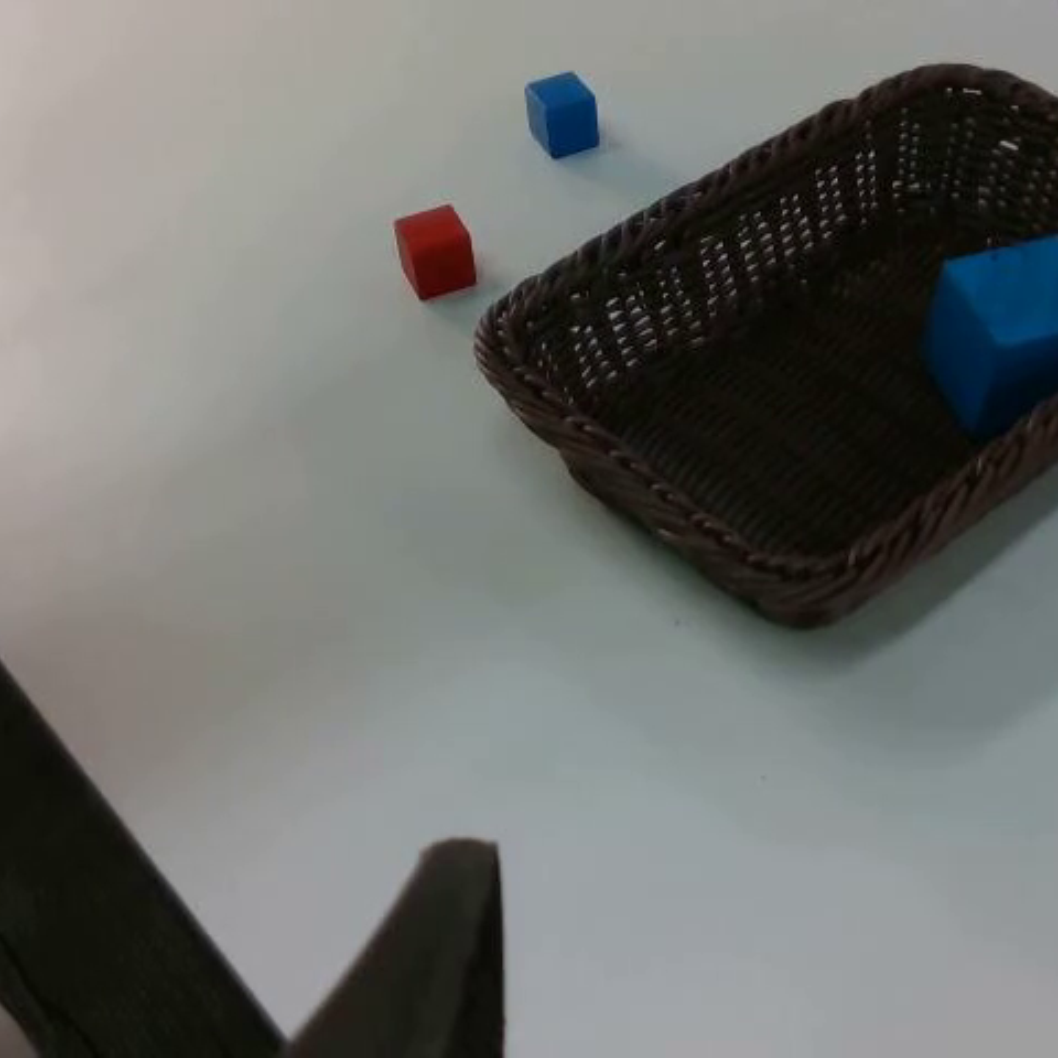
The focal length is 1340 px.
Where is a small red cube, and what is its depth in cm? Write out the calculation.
Pixel: (435, 243)
Edge pixels: (425, 213), (447, 291)
Span in the image = sqrt((447 - 425)^2 + (291 - 213)^2) = 81 px
Actual span ≈ 3.7 cm
Distance = focal length * actual span / span in the image = 1340 * 3.7 / 81 = 61.2 cm
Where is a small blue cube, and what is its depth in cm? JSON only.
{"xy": [1023, 320], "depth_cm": 49.8}
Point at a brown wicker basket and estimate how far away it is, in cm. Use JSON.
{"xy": [715, 362], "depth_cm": 57.6}
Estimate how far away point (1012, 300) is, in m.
0.505
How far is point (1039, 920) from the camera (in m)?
0.409
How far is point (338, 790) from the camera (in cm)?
45.5
